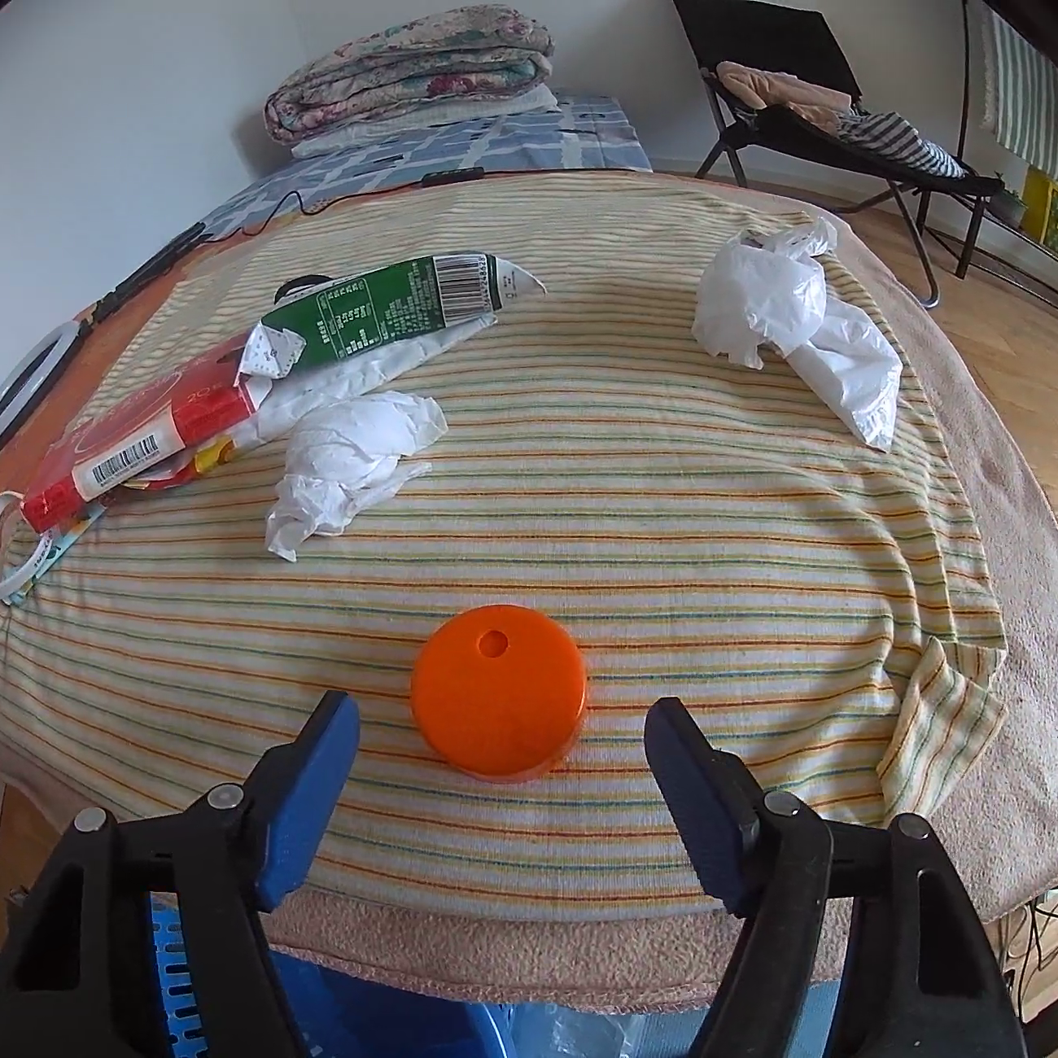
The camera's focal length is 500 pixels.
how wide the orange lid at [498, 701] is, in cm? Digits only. 4.5
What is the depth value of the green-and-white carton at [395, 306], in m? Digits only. 0.197
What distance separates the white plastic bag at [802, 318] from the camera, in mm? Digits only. 164
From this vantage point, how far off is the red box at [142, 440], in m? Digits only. 0.180
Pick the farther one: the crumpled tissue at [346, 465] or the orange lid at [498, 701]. crumpled tissue
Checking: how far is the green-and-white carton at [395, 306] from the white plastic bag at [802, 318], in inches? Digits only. 7.0
